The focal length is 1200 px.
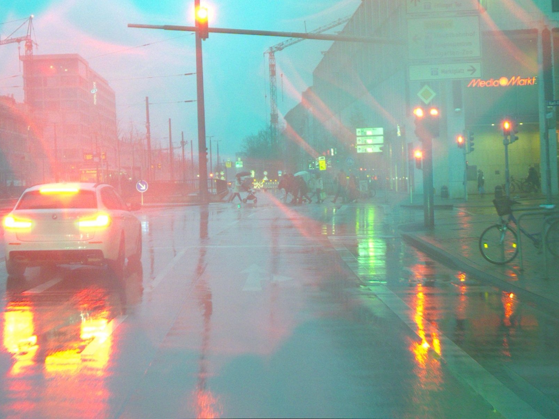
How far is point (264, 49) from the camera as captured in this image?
33.1 m

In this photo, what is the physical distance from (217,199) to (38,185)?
44.0m

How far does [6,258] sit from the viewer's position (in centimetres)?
1817

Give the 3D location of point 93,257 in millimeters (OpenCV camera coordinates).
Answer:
(-2847, 728, 18332)

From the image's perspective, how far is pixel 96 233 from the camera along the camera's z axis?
60.3ft

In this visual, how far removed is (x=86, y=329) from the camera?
18298 millimetres

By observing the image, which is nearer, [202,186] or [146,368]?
[146,368]

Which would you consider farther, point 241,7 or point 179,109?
point 179,109

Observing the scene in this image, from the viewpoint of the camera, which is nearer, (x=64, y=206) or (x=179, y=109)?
(x=64, y=206)

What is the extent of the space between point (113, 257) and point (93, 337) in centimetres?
125

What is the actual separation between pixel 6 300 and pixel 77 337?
1214mm

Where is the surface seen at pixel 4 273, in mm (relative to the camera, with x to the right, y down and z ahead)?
(-4203, 979, 18260)

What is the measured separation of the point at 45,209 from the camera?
18349 millimetres

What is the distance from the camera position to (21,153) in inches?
715

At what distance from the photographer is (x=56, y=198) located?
18327 millimetres

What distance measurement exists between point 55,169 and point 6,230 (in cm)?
118

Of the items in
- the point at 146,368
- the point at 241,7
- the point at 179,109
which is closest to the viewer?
the point at 146,368

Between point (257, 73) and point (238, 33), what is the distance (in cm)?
121

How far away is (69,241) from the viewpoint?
18.3 meters

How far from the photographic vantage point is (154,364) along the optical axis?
1825 centimetres

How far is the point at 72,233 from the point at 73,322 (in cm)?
136

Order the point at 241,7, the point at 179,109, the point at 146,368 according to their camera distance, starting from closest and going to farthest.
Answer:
the point at 146,368 → the point at 241,7 → the point at 179,109

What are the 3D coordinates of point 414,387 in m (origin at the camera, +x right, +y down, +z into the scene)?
(3.74, 4.90, 33.15)
